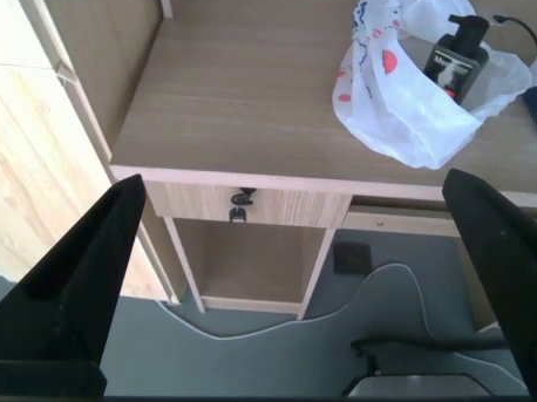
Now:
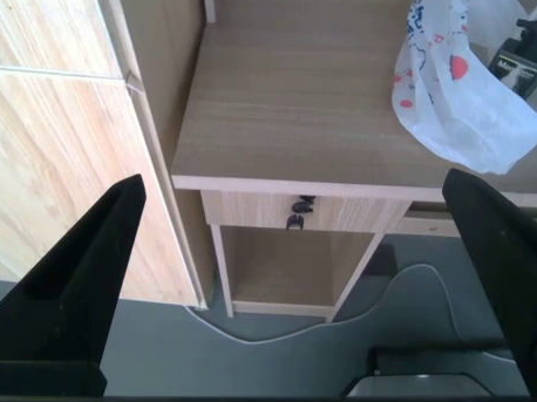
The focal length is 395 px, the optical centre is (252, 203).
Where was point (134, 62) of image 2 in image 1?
[63, 52]
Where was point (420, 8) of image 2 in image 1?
[363, 4]
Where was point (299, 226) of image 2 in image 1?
[242, 219]
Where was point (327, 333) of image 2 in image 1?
[301, 330]
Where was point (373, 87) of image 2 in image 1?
[321, 82]
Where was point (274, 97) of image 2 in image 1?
[221, 91]
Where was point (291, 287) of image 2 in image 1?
[260, 283]
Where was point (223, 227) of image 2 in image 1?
[176, 220]
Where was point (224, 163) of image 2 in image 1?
[163, 154]
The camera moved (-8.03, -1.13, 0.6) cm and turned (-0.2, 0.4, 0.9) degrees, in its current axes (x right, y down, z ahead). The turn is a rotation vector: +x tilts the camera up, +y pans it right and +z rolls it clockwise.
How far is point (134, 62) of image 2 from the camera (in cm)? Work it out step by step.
Match in image 1: (63, 52)
Lens distortion: small
With the camera's turn undone = (63, 52) rotated by (0.2, -0.4, -0.9) degrees = (57, 53)
Parallax in x = 57 - 134 = -77 px
Pixels from centre = 57 - 252 = -195 px
Depth = (focal length · move right - pixels from centre · move ahead) / parallax = (395 · (-8.03) - (-195) · 0.6) / (-77) = (-3171.85 - (-117)) / (-77) = -3054.85 / (-77) = 39.7 cm
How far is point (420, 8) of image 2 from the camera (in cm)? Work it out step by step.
Match in image 1: (363, 4)
Lens distortion: small
With the camera's turn undone = (363, 4) rotated by (0.2, -0.4, -0.9) degrees = (357, 1)
Parallax in x = 357 - 420 = -63 px
Pixels from centre = 357 - 252 = 105 px
Depth = (focal length · move right - pixels from centre · move ahead) / parallax = (395 · (-8.03) - 105 · 0.6) / (-63) = (-3171.85 - 63) / (-63) = -3234.85 / (-63) = 51.3 cm
